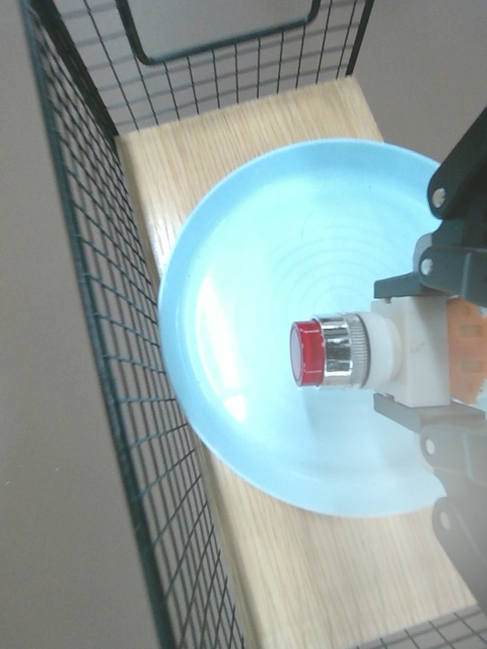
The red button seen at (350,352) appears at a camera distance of 14 cm.
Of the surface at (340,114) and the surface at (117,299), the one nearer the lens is the surface at (117,299).
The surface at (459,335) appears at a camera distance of 13 cm.
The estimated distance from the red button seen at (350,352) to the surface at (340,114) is 24 cm.
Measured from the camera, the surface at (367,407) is 22 cm away.
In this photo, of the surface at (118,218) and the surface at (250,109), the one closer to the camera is the surface at (118,218).
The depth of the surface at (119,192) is 26 cm.
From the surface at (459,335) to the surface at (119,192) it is 22 cm.
